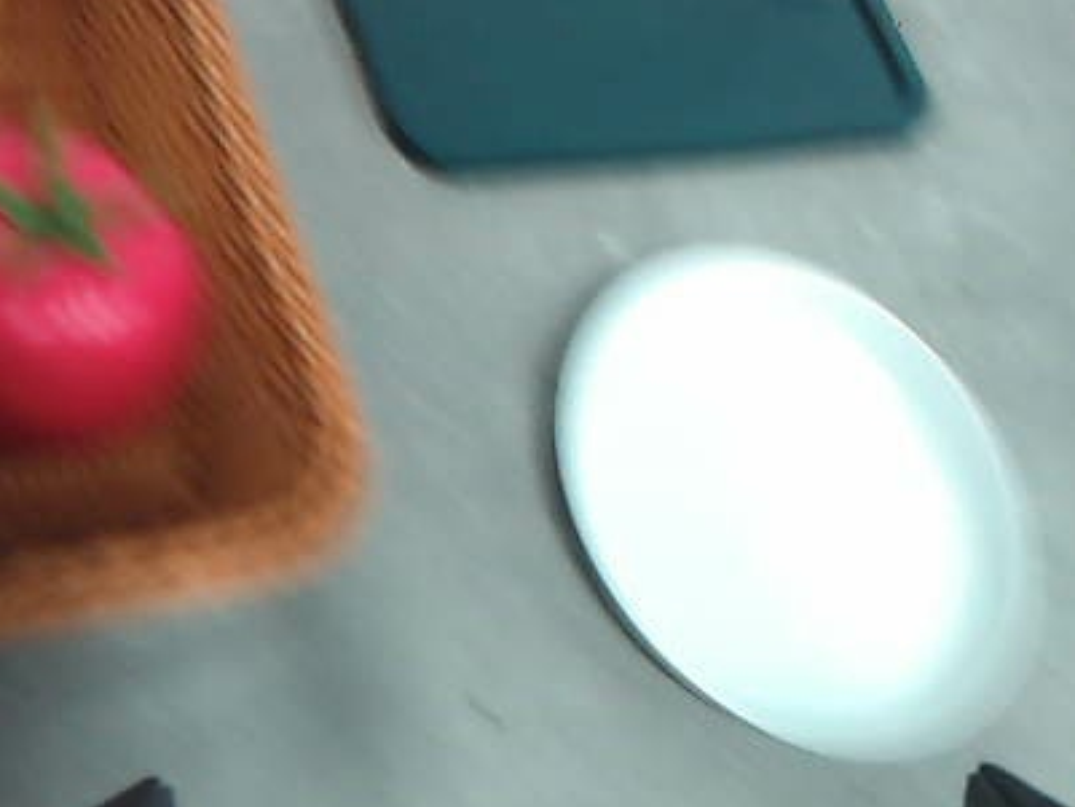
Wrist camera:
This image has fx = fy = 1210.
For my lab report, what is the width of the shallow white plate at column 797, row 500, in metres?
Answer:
0.209 metres
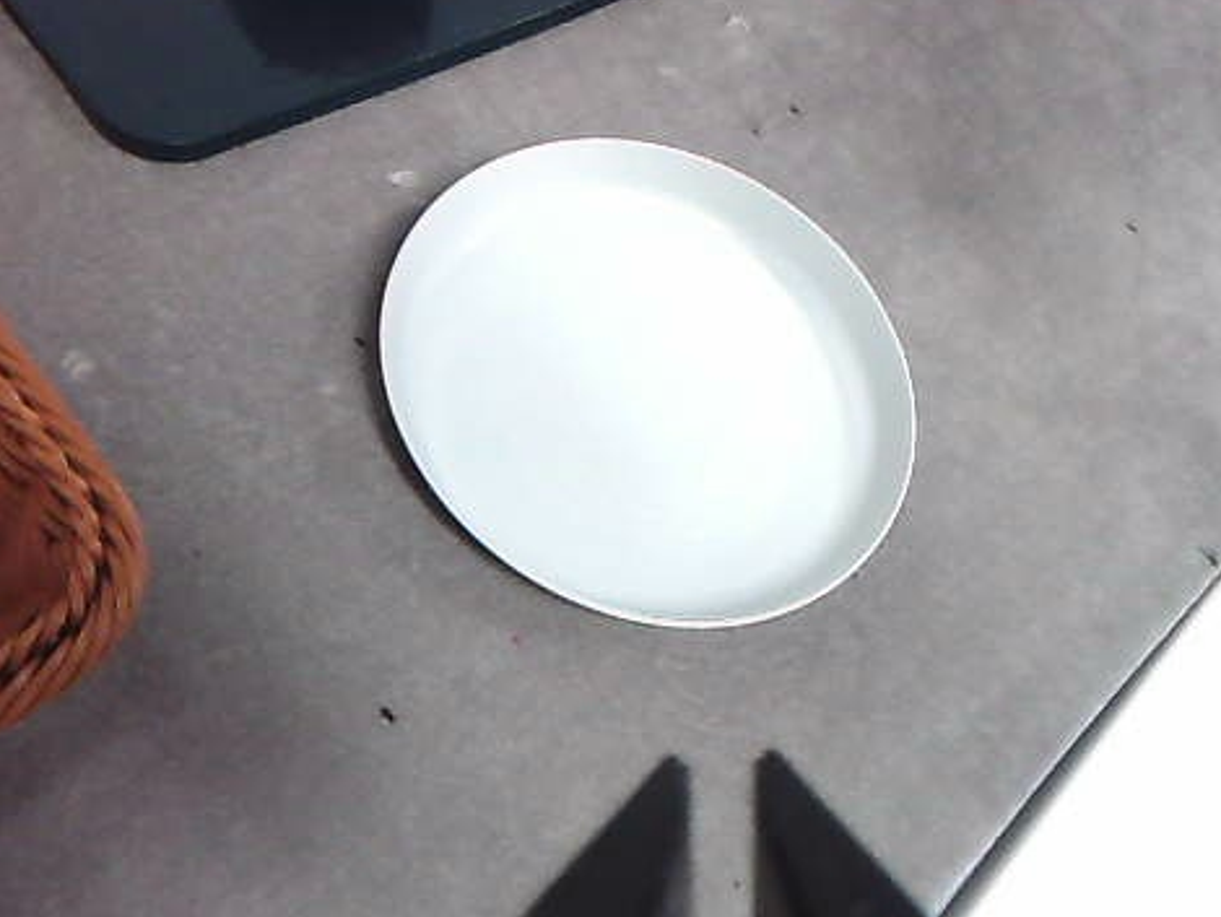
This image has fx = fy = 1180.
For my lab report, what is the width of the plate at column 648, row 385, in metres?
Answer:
0.188 metres
